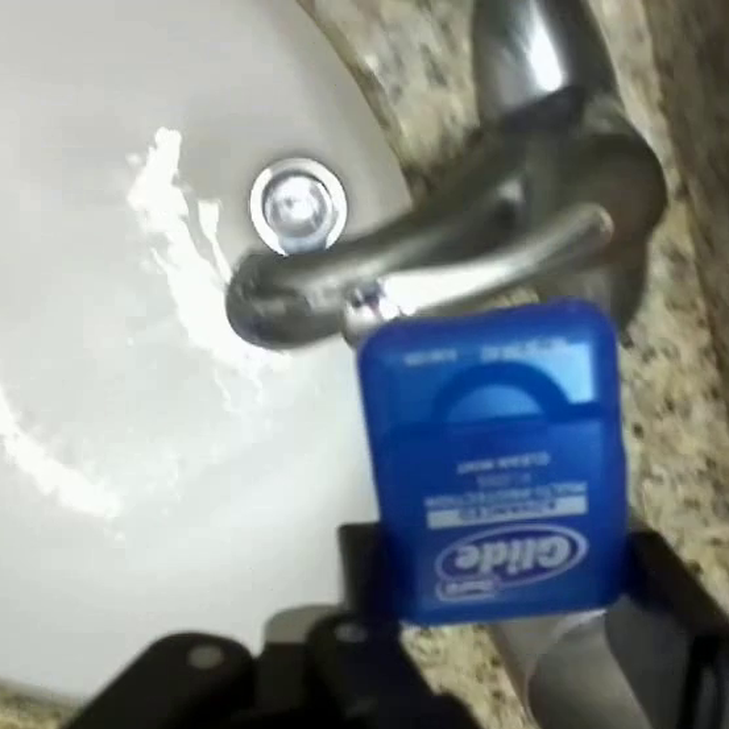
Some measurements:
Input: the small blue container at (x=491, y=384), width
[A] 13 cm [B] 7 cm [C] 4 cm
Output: [C] 4 cm
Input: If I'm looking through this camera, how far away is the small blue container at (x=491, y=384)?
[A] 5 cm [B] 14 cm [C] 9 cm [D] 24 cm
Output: [B] 14 cm
